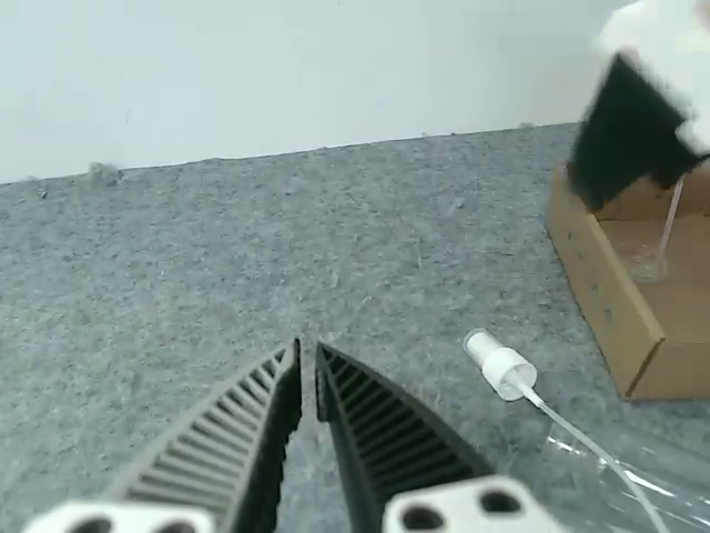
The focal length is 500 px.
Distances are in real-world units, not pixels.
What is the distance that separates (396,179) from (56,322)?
1.123ft

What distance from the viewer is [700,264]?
40.1 cm

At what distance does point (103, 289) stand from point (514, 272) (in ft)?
1.166

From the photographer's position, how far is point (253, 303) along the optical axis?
1.362ft

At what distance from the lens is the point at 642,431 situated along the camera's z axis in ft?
0.996

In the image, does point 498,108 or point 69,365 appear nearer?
point 69,365

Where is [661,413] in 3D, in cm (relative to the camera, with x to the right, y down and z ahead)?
(19.1, 8.8, 31.0)

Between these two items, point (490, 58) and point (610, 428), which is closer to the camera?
point (610, 428)

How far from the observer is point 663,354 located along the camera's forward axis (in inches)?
11.19

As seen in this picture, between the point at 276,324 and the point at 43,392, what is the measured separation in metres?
0.174

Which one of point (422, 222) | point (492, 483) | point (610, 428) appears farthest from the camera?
point (422, 222)

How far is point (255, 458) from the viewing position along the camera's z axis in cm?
9.0

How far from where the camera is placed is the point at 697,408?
1.015ft

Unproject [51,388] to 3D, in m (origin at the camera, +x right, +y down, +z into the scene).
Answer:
(-0.221, 0.085, 0.368)

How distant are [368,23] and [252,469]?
53.5cm

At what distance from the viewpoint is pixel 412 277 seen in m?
0.424

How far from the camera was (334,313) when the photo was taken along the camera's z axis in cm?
40.1

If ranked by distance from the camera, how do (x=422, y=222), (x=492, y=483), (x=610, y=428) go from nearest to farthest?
(x=492, y=483), (x=610, y=428), (x=422, y=222)

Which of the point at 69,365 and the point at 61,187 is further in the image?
the point at 61,187

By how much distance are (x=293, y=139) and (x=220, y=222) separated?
6.78 inches

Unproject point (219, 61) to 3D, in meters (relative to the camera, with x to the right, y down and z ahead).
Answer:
(-0.147, -0.230, 0.553)

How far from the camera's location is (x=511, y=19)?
1.753 ft

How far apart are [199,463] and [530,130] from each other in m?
0.576
